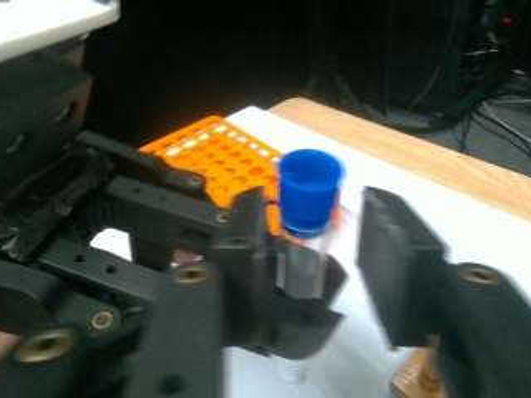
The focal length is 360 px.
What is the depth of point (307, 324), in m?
0.086
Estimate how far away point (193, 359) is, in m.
0.064
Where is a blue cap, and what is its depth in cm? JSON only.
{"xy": [309, 168], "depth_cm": 7.2}
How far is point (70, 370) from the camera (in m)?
0.066
